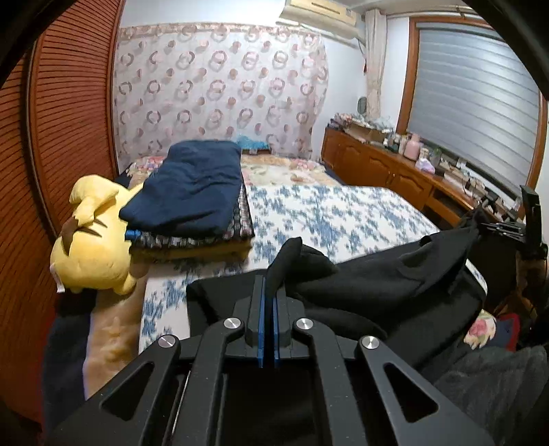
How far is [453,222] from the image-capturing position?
3.043 ft

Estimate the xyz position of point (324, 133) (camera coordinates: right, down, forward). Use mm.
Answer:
(590, -1085, 2101)

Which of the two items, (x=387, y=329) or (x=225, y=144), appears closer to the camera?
(x=387, y=329)

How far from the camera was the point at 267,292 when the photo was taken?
0.10m

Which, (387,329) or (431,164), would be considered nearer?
(387,329)

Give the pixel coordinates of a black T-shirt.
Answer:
(384,278)

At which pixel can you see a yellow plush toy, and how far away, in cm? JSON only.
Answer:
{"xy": [92, 247], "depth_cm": 34.9}

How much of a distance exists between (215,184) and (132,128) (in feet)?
6.38

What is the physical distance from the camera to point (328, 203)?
46.0cm

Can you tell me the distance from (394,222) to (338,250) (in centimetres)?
20.7

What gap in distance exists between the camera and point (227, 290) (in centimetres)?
18.1

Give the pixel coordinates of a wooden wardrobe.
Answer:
(61, 137)

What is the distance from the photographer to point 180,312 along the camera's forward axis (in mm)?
216

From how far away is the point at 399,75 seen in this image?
1.34 m

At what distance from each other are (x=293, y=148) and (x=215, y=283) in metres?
2.10

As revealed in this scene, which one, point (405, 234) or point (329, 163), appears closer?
point (405, 234)

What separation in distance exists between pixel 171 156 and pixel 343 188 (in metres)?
0.42

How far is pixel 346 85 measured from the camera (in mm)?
1807

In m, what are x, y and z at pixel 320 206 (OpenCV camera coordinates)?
(0.109, -0.058, 0.447)

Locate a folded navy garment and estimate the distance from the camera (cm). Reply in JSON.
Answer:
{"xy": [192, 192], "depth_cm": 28.6}

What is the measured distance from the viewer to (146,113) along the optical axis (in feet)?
4.90
